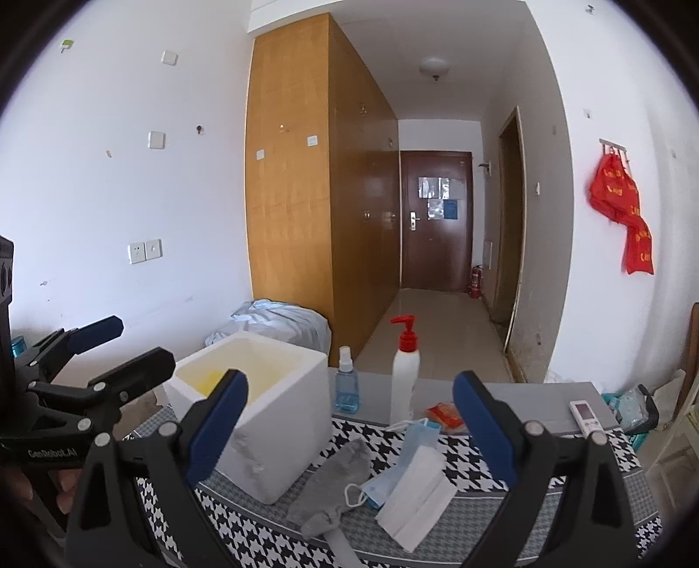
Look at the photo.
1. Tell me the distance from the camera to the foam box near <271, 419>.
~255 millimeters.
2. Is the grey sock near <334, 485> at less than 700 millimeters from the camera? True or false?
True.
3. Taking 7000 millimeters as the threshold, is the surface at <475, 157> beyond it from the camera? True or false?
False.
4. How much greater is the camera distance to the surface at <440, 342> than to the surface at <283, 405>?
~1995 millimeters.
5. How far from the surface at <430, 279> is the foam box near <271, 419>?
~3724 millimeters.
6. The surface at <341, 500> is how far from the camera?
~273 millimeters.
